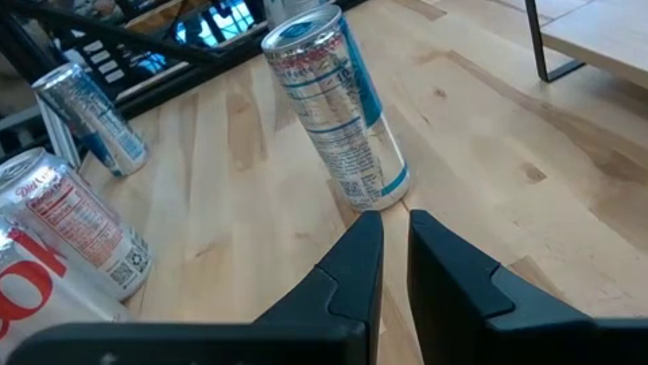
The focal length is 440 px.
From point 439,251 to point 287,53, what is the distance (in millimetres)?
188

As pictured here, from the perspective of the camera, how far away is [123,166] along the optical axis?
54.4 centimetres

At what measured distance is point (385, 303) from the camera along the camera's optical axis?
23.1 cm

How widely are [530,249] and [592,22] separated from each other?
184 mm

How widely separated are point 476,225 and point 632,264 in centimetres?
7.8

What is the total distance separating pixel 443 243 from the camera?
0.278 ft

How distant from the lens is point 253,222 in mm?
344

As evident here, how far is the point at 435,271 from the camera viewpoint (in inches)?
3.04

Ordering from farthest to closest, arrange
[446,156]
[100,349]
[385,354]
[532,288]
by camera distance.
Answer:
1. [446,156]
2. [385,354]
3. [532,288]
4. [100,349]

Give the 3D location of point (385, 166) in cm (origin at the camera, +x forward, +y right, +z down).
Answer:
(28.7, 4.1, -1.1)

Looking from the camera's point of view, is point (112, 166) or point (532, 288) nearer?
point (532, 288)

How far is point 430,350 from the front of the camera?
0.085 meters

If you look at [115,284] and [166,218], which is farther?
[166,218]

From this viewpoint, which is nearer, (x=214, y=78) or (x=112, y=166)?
(x=112, y=166)

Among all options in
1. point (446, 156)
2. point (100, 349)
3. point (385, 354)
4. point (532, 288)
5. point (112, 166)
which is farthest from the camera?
point (112, 166)

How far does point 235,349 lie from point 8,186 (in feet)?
0.960

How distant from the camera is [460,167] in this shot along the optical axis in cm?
28.4

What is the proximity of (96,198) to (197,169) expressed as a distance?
0.148 metres

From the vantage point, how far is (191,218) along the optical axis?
39.0cm

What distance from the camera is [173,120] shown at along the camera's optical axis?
1.998 ft

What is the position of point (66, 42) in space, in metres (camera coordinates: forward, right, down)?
(0.761, -0.433, -0.237)

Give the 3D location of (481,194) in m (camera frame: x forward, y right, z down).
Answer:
(0.260, 0.096, 0.007)

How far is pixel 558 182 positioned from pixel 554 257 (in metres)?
0.054
